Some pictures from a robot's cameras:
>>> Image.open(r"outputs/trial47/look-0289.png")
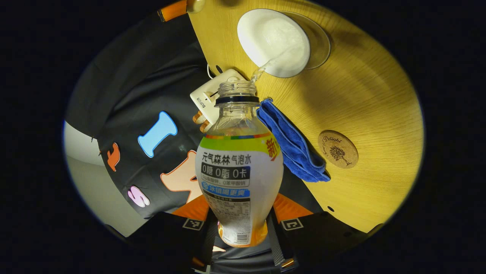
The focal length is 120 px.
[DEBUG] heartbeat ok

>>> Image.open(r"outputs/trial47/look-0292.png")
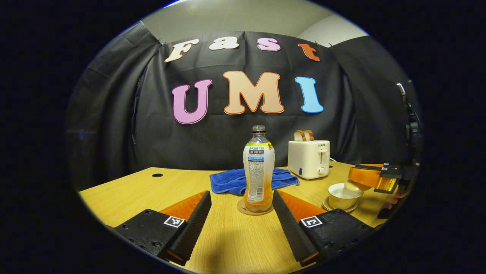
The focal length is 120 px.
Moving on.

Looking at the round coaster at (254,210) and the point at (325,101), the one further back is the point at (325,101).
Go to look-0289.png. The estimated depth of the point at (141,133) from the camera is 515 millimetres.
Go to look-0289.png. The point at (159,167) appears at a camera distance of 546 millimetres.
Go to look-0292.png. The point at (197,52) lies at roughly 662 millimetres from the camera.
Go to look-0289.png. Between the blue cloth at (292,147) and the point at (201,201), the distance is 262 millimetres.
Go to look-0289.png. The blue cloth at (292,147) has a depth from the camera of 296 millimetres.
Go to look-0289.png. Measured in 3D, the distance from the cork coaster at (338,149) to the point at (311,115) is 85 millimetres.
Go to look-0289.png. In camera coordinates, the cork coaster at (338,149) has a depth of 166 millimetres.
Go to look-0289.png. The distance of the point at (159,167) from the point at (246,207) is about 683 millimetres.
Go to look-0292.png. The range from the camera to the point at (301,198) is 261 millimetres.
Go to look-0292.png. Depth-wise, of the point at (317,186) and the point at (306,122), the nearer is the point at (317,186).
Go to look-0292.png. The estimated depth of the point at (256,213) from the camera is 216 millimetres.
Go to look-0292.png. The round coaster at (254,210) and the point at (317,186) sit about 239 millimetres from each other.
